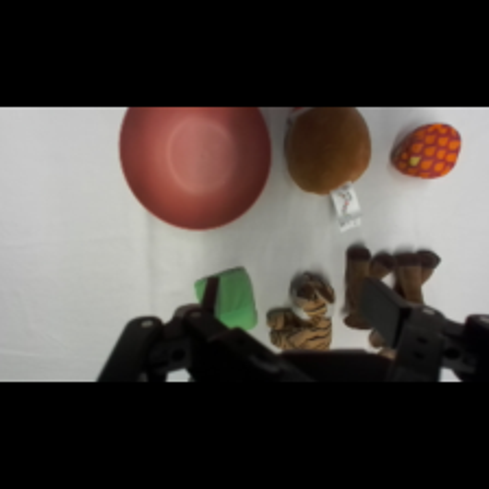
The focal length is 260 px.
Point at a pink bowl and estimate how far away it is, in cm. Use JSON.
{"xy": [195, 164], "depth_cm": 36.1}
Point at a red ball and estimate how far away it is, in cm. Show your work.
Location: (426, 151)
Endpoints: (425, 125), (425, 177)
Size in the image = 177 − 125 = 52 px
Real size ≈ 6.0 cm
Depth = focal length × real size / size in the image = 260 × 6.0 / 52 = 30.0 cm
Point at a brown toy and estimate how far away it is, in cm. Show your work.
Location: (328, 149)
Endpoints: (284, 150), (370, 150)
Size in the image = 370 − 284 = 86 px
Real size ≈ 9.3 cm
Depth = focal length × real size / size in the image = 260 × 9.3 / 86 = 28.1 cm
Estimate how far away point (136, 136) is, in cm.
31.4
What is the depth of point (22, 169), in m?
0.369
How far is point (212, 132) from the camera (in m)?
0.349
